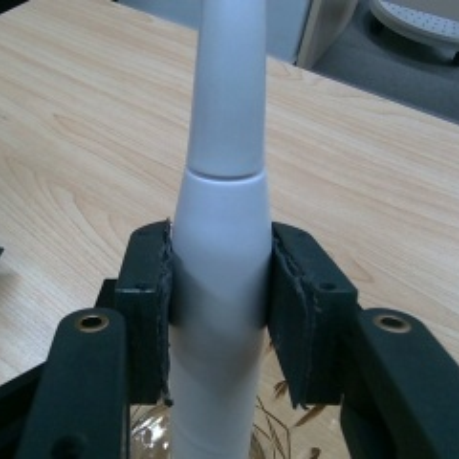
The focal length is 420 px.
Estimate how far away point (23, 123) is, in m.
0.313
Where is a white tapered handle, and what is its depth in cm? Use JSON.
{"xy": [222, 192], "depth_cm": 8.4}
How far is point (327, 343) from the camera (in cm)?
7.6
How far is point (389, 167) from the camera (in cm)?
29.8
